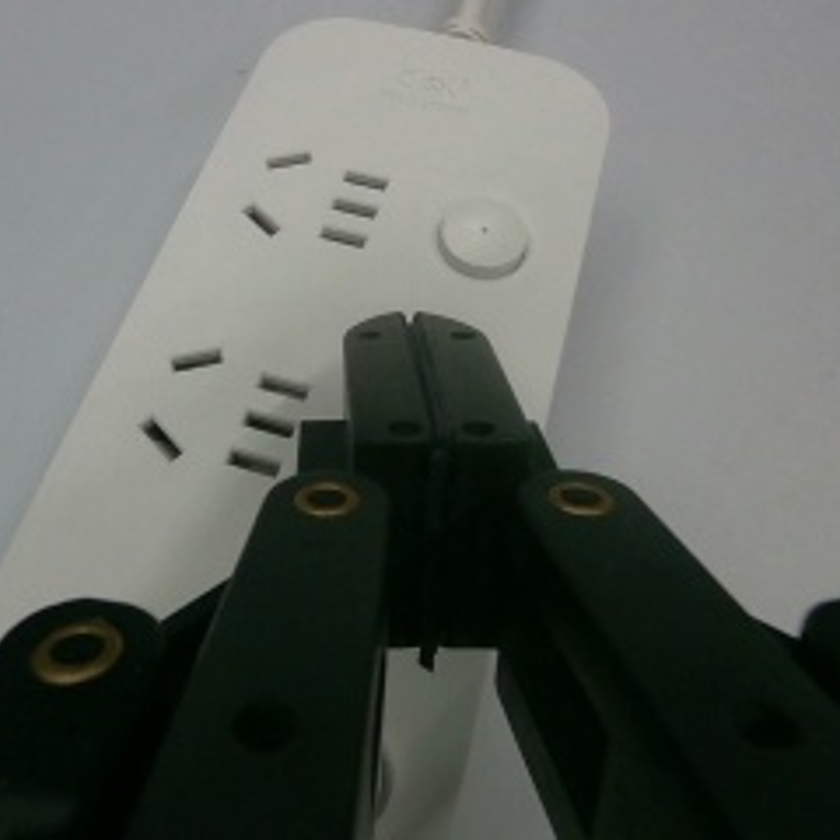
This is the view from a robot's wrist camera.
Operator: is the round button at (x=481, y=243) over 3 cm wide
(Y/N)
Robot: N.
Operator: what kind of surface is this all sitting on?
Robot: A plain, light grey surface
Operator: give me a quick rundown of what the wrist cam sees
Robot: A white power strip with slotted outlets and a round button lies on a plain pale surface, its cord leaving from the top end. The black gripper reaches in from the bottom with its jaws closed over the strip. Nothing is plugged into the outlets in view.
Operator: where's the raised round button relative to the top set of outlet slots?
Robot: It's to the right of the top set of slots, on the same white strip.
